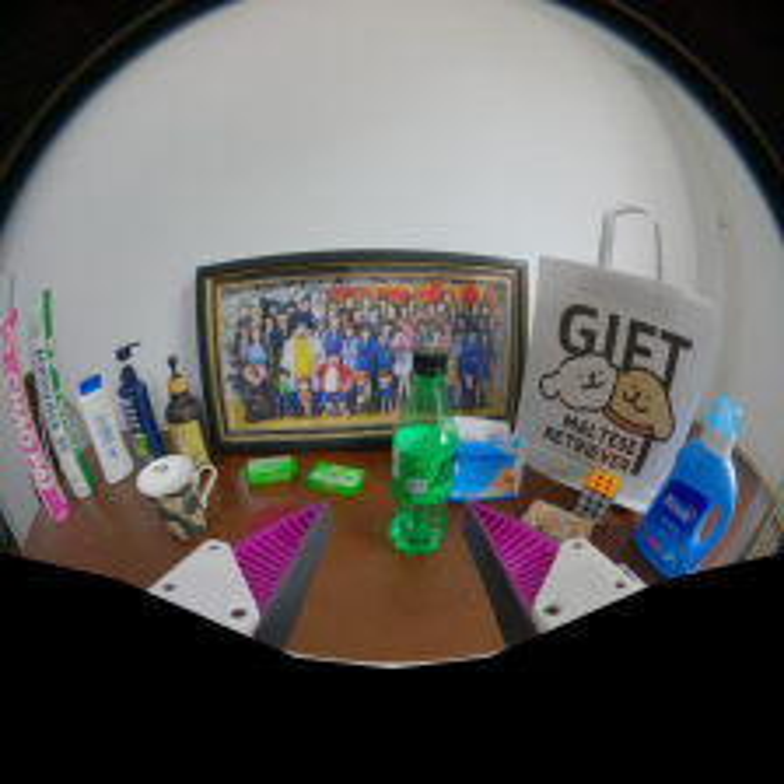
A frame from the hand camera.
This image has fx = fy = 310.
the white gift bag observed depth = 35 centimetres.
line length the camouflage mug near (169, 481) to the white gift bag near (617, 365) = 67 centimetres.
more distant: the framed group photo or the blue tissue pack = The framed group photo.
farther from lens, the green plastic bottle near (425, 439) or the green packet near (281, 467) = The green packet.
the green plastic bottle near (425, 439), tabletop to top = 24 centimetres.
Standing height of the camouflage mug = 9 centimetres.
